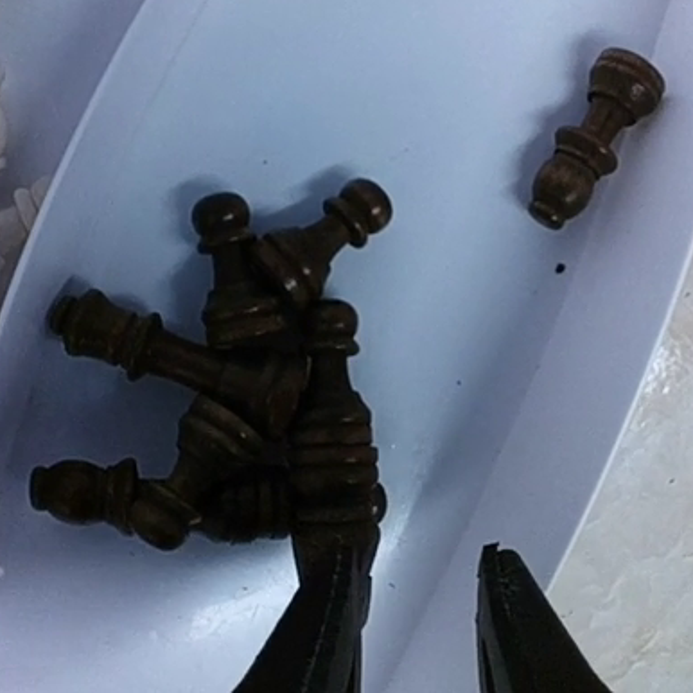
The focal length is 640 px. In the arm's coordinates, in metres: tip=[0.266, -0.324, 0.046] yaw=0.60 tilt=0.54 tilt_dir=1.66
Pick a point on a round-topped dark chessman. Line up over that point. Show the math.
Round-topped dark chessman: at (625, 87)
Going straight down, the gripper lands at: (370, 505)
Gap right in the image ≈ 0.055 m
Gap up in the image ≈ 0.089 m
Image right, in the arm's axes = (cos(yaw), sin(yaw)) = (cos(0.60), sin(0.60)) = (0.825, 0.565)
Image up, in the arm's axes = (-sin(yaw), cos(yaw)) = (-0.565, 0.825)
Move = gap right × image right + gap up × image up = 0.055 × (0.825, 0.565) + 0.089 × (-0.565, 0.825) = (-0.005, 0.104) m
Target = tip + move = (0.266, -0.324) + (-0.005, 0.104) = (0.261, -0.220) m
Distance to move = √((-0.005)² + 0.104²) = 0.104 m
Already lined up (within 0.02 m)? 0.104 ≥ 0.02, so no
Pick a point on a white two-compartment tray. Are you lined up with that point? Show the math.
White two-compartment tray: at (385, 6)
Going straight down, the gripper lands at: (370, 505)
Gap right in the image ≈ 0.005 m
Gap up in the image ≈ 0.106 m
Image right, in the arm's axes = (cos(yaw), sin(yaw)) = (cos(0.60), sin(0.60)) = (0.825, 0.565)
Image up, in the arm's axes = (-sin(yaw), cos(yaw)) = (-0.565, 0.825)
Move = gap right × image right + gap up × image up = 0.005 × (0.825, 0.565) + 0.106 × (-0.565, 0.825) = (-0.056, 0.090) m
Target = tip + move = (0.266, -0.324) + (-0.056, 0.090) = (0.210, -0.234) m
Distance to move = √((-0.056)² + 0.090²) = 0.106 m
Lined up (within 0.02 m)? 0.106 ≥ 0.02, so no
